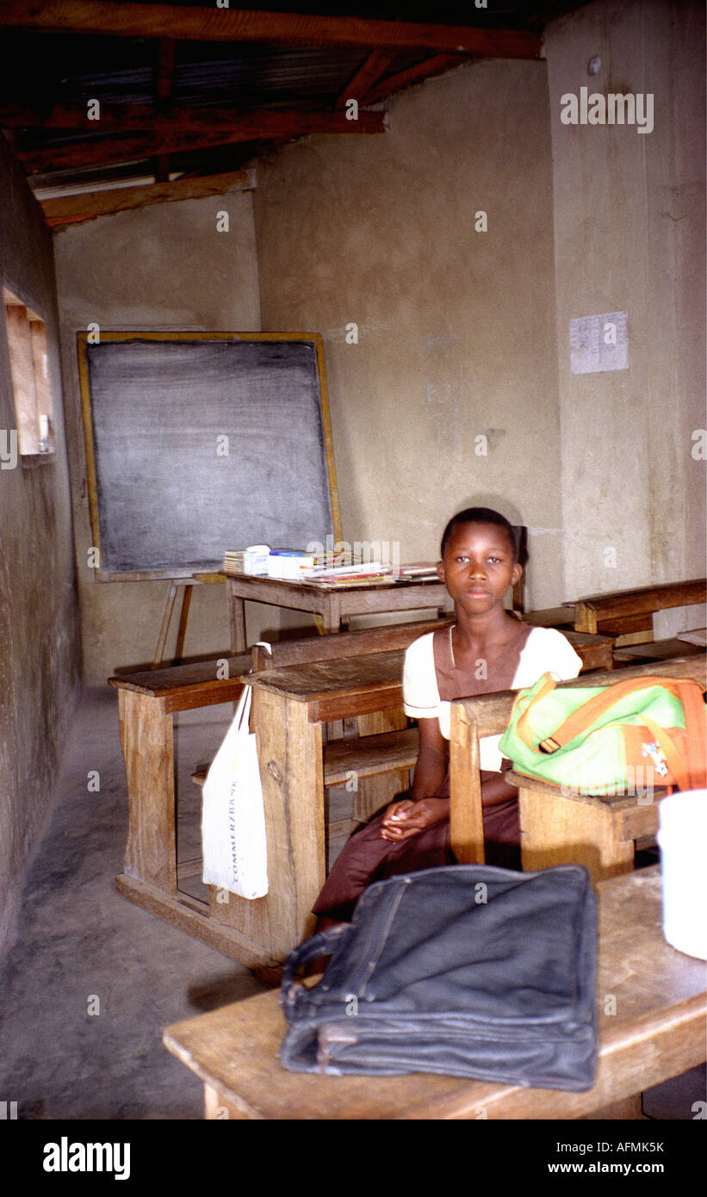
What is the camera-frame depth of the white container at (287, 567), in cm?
457.4
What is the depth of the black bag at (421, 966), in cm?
113.2
